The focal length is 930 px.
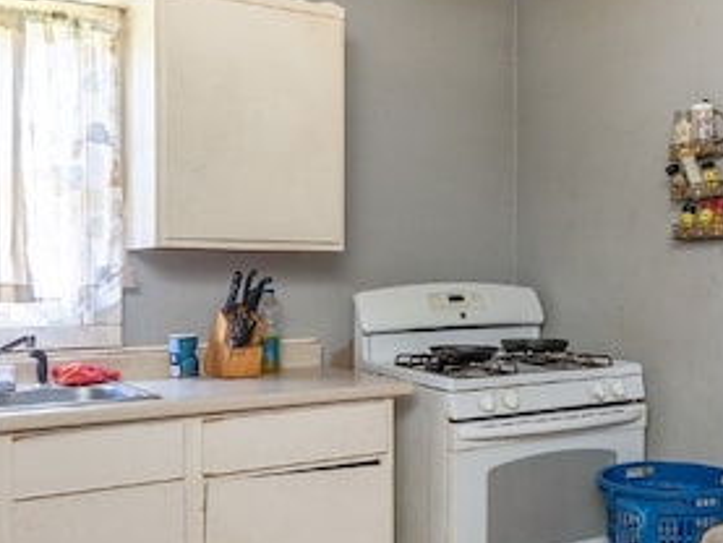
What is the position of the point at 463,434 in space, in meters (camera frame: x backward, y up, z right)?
(-2.73, -0.48, 0.31)

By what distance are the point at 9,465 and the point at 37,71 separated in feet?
4.17

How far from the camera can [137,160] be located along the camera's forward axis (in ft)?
9.81

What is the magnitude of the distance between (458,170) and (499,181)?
0.67 feet

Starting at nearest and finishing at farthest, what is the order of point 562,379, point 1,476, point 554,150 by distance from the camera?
point 1,476
point 562,379
point 554,150

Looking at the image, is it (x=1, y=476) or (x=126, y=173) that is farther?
(x=126, y=173)

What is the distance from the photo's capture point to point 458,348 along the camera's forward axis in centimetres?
320

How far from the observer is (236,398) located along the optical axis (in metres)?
2.56

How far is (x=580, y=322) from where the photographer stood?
3442mm

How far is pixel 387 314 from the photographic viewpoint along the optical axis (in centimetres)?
326

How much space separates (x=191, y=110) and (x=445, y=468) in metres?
1.31

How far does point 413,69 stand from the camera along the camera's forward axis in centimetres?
353

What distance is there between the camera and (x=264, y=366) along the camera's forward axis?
3.15 meters

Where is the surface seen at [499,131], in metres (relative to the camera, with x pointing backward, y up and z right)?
(-3.73, 0.56, 0.57)

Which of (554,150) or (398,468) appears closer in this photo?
(398,468)

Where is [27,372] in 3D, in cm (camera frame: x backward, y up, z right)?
(-288, -30, -98)

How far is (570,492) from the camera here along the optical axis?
2.92 m

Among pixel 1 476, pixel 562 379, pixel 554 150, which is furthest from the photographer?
pixel 554 150

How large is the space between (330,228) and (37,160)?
91 cm

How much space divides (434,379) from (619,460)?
729 millimetres

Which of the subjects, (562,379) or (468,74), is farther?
(468,74)

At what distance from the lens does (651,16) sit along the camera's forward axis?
10.2 ft

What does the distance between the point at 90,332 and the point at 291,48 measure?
1.09 m
